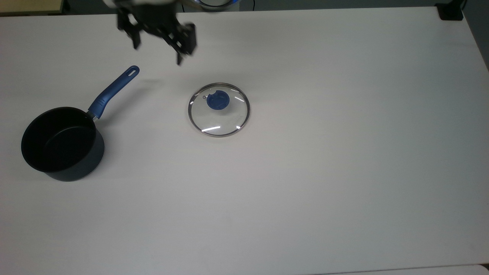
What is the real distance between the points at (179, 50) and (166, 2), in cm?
11.2
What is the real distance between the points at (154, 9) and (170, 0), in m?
0.030
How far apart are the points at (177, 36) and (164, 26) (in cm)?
3.8
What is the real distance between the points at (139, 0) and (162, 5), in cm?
3.6
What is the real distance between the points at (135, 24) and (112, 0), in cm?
13.2
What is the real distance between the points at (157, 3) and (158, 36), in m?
0.096
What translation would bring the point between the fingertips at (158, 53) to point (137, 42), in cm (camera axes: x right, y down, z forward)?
-4.0, -2.0, -1.0
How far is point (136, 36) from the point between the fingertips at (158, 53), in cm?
5.3
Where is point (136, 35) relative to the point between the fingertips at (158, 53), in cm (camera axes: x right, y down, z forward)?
-3.7, -2.8, -2.6
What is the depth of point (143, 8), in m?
0.550
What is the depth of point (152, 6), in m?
0.543
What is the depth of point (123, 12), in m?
0.615
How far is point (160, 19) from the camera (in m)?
0.571
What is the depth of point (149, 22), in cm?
57.3
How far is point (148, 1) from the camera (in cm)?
54.4
